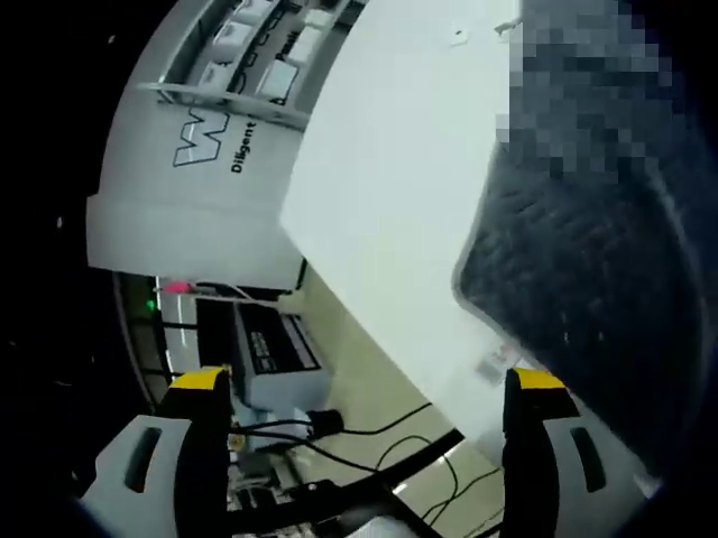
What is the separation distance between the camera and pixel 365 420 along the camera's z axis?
4.839 feet

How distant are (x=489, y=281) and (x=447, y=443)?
0.296 m

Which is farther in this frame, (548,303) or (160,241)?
(160,241)

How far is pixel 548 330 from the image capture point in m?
0.137

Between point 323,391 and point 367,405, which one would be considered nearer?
point 367,405

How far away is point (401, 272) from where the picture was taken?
0.953ft

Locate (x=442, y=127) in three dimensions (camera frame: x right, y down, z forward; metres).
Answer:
(0.098, -0.174, 0.247)

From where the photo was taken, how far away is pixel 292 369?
169.1cm

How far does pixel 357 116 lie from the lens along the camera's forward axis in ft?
1.393

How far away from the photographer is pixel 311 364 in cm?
182.3

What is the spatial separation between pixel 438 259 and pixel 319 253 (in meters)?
0.299

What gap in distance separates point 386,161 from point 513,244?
0.765 ft

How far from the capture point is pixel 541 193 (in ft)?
0.494

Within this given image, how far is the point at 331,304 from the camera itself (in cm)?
200.4

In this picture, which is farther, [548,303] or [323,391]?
[323,391]

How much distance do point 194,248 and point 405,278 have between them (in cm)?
233.0

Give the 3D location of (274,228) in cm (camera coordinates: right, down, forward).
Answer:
(-89.9, -40.6, 228.5)

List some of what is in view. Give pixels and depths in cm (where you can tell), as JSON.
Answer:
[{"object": "black box", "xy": [274, 353], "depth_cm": 178.8}, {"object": "white table", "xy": [393, 202], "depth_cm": 31.4}, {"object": "grey towel", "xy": [585, 280]}]
